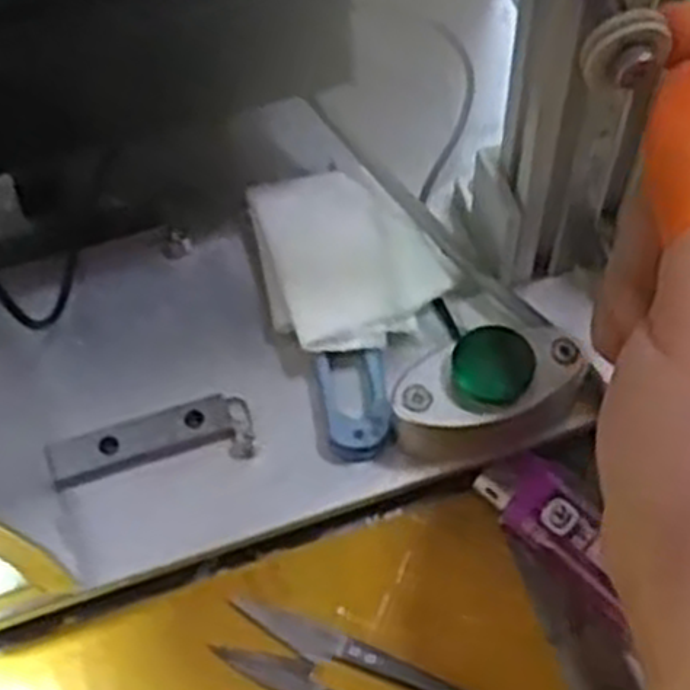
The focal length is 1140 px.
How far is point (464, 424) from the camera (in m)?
0.319
